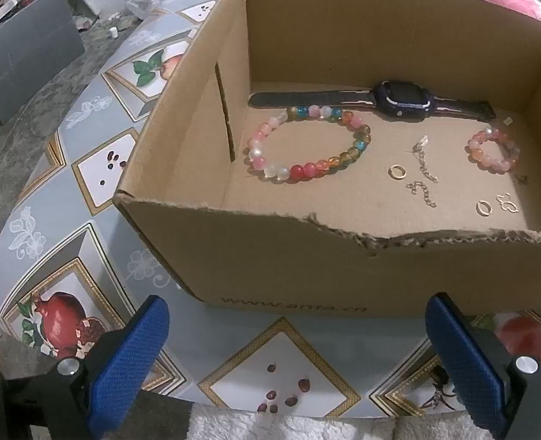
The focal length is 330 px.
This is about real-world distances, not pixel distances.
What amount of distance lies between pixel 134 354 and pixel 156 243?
0.151 ft

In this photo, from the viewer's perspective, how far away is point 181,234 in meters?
0.106

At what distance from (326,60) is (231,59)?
0.102 meters

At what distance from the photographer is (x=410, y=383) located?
161 mm

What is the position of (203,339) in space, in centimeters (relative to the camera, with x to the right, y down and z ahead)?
(-4.0, 7.0, 18.2)

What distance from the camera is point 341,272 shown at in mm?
116

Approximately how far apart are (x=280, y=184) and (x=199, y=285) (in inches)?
4.17

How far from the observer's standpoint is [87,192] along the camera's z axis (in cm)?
23.9

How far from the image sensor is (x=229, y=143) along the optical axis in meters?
0.228

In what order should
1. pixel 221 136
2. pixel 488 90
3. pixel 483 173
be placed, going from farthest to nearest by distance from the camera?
pixel 488 90
pixel 483 173
pixel 221 136

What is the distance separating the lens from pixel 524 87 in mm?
238

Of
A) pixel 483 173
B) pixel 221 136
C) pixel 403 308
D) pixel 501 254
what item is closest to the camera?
pixel 501 254

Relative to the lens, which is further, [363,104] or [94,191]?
[363,104]

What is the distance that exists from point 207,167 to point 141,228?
81 mm

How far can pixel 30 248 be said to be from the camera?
216 mm

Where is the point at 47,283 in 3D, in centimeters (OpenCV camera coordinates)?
(-16.7, 4.8, 20.2)

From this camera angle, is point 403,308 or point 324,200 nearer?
point 403,308

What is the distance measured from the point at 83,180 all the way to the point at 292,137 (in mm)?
179

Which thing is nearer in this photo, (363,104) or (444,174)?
(444,174)

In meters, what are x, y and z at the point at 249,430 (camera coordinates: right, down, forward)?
(-0.015, 0.123, 0.164)

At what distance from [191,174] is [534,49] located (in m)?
0.315

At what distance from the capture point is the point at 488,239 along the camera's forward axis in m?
0.081

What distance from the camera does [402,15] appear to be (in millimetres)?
215
